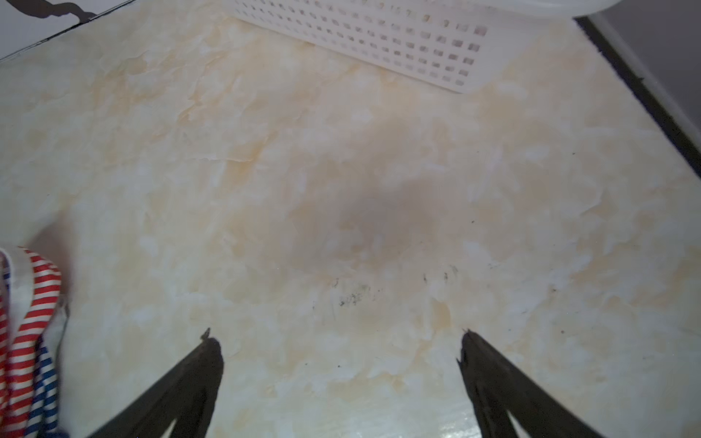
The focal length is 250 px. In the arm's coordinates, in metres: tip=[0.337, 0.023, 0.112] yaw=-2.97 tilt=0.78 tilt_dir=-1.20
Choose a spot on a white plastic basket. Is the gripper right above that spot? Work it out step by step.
White plastic basket: pixel (379, 41)
Spot straight below the gripper: (363, 319)
Offset right in the picture: about 0.023 m
Offset up in the picture: about 0.194 m
Picture right, in the arm's axes = (cos(yaw), sin(yaw)) = (cos(-2.97), sin(-2.97)) = (-0.985, -0.171)
Picture up, in the arm's axes = (-sin(yaw), cos(yaw)) = (0.171, -0.985)
Move = offset right * picture right + offset up * picture up = 0.023 * (-0.985, -0.171) + 0.194 * (0.171, -0.985) = (0.011, -0.195) m
Goal = tip + move = (0.337, 0.023) + (0.011, -0.195) = (0.348, -0.172) m
Length of the move = sqrt(0.011^2 + (-0.195)^2) = 0.195 m
Lined up (within 0.02 m)? 0.195 >= 0.02, so no
